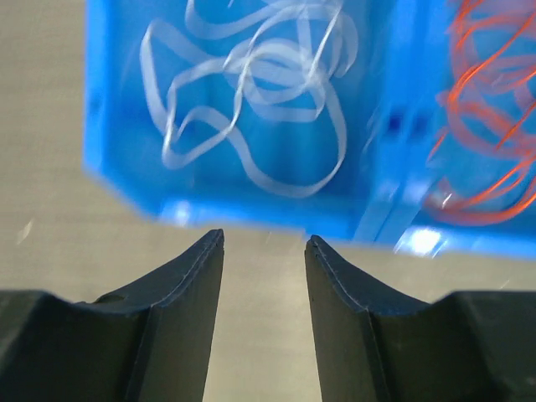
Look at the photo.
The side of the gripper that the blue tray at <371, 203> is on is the right.
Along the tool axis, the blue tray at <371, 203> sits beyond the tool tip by 8 millimeters.
